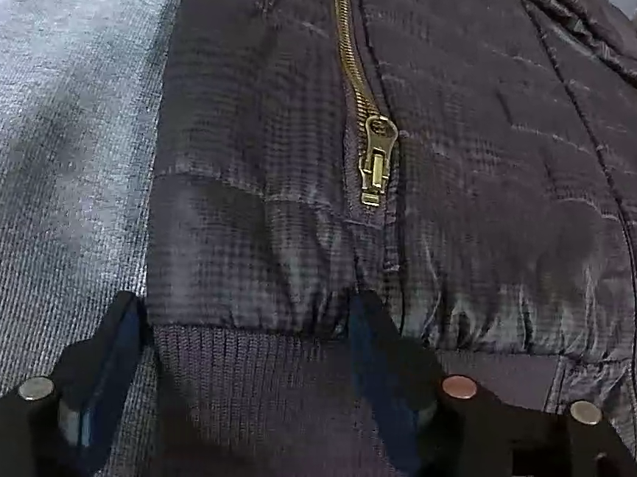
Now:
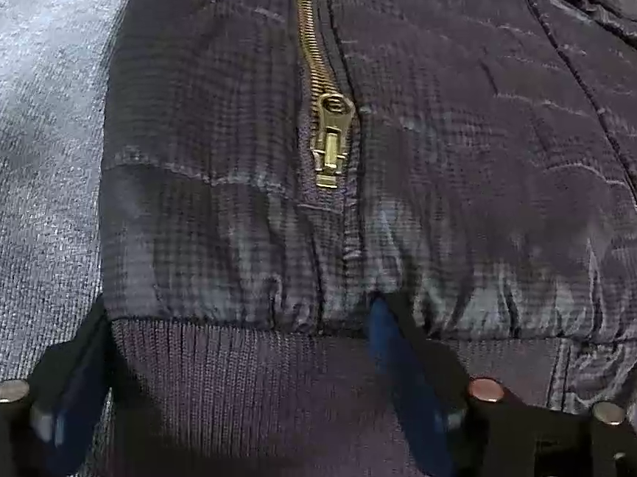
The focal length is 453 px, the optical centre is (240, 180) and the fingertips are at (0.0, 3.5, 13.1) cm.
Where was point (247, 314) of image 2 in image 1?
[296, 324]
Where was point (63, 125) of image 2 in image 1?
[111, 120]
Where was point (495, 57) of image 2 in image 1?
[509, 88]
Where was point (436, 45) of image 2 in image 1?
[460, 72]
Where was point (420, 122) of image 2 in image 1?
[449, 148]
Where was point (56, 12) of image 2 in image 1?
[102, 1]
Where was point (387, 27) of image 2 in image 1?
[417, 50]
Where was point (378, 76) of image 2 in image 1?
[413, 101]
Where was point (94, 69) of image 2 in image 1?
[141, 64]
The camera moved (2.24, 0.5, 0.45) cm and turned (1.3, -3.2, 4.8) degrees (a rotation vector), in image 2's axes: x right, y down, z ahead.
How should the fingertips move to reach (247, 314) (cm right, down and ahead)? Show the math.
In image 1: (296, 324)
Lens distortion: small
Corrected for the turn = (296, 324) rotated by (-1.3, 3.2, -4.8) degrees = (335, 330)
Disparity in x = 335 - 247 = 88 px
Pixels from centre = 335 - 240 = 95 px
Depth = (focal length * move right - pixels from centre * move ahead) / disparity = (453 * 2.24 - 95 * 0.45) / 88 = (1014.72 - 42.75) / 88 = 971.97 / 88 = 11.0 cm
Right of the camera = (x - centre x) * depth / focal length = (247 - 240) * 11.0 / 453 = 0.2 cm
Down from the camera = (y - centre y) * depth / focal length = (314 - 180) * 11.0 / 453 = 3.3 cm
Offset = (right, down, depth) - fingertips = (0.2, 3.3, 11.0) - (0.0, 3.5, 13.1) = (0.2, -0.2, -2.1) cm
Between the fingers? yes
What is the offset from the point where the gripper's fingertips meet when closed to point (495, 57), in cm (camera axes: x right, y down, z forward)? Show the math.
In image 1: (509, 88)
Lens distortion: too large to triangulate
Depth ≈ 18.5 cm
Right of the camera ≈ 12.1 cm
Down from the camera ≈ -5.8 cm
Offset = (right, down, depth) - fingertips = (12.1, -5.8, 18.5) - (0.0, 3.5, 13.1) = (12.1, -9.3, 5.4) cm
Between the fingers? no
